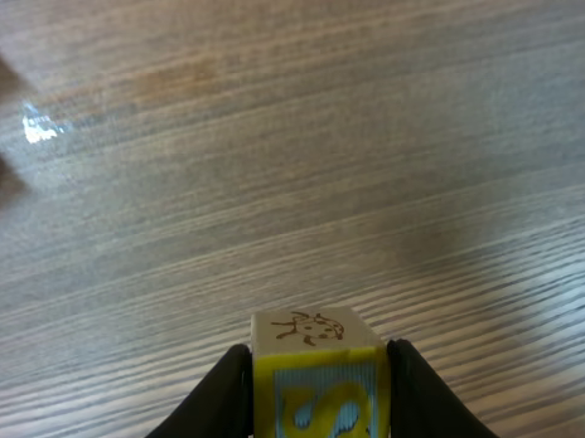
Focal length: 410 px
- In this picture, how far from the camera is the point at (102,61)?
A. 30cm B. 49cm C. 12cm D. 19cm
- D. 19cm
- Can you tell me whether the point at (69,16) or the small wooden cube near (319,369) is closer to the camera?
A. the small wooden cube near (319,369) B. the point at (69,16)
- A. the small wooden cube near (319,369)
- How far is the point at (383,165) from me, looking through this camera?
A. 21cm B. 187cm C. 43cm D. 90cm
- A. 21cm
- What's the range from the camera to the point at (469,56)?
A. 38cm B. 20cm
- B. 20cm
